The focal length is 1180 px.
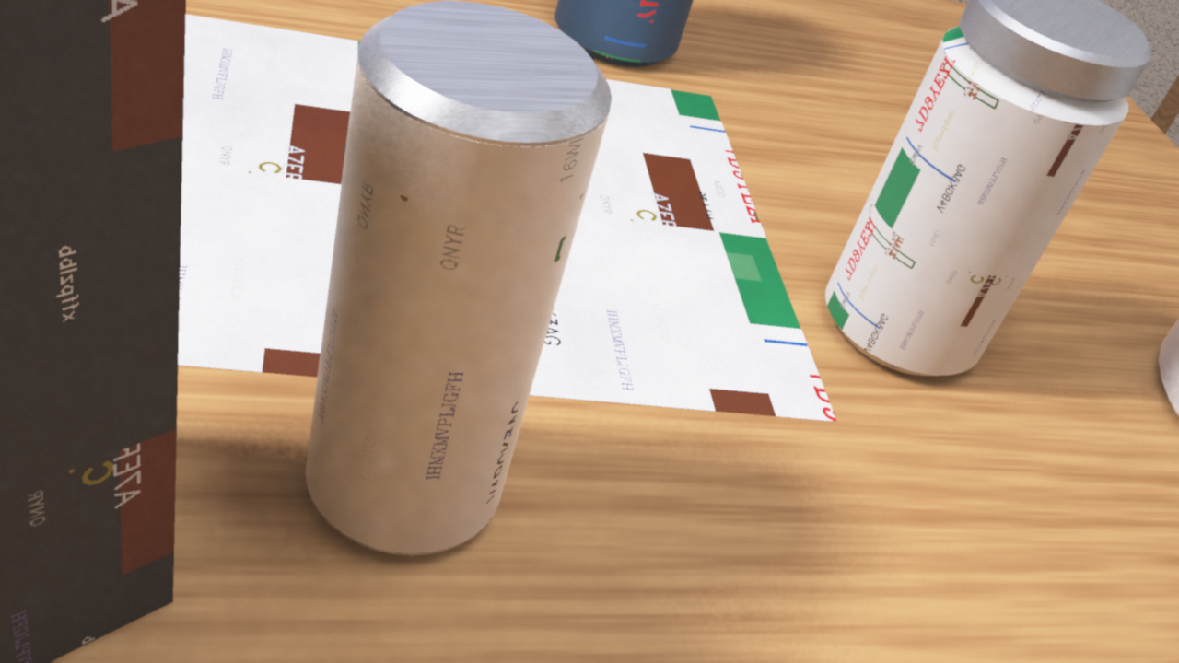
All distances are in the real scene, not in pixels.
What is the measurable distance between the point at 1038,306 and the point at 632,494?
22.1 centimetres

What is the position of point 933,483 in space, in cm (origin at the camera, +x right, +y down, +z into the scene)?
(11.0, 4.9, 37.9)

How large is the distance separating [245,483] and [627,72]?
0.301 meters

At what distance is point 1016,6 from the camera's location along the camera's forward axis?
35.3 centimetres

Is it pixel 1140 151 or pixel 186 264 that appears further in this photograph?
pixel 1140 151

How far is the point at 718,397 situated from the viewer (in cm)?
38.6

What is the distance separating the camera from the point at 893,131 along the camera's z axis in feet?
1.850

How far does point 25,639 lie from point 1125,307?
16.72 inches

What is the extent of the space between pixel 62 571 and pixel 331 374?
0.071m

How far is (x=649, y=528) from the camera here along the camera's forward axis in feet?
1.103

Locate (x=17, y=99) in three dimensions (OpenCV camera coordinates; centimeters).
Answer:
(-8.5, -3.4, 17.5)

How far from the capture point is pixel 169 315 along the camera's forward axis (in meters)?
0.223

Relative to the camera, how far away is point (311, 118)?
0.454m

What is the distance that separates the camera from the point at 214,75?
0.460 meters

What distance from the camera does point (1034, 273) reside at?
494mm

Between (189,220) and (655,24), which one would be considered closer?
(189,220)

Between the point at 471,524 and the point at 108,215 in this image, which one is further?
the point at 471,524
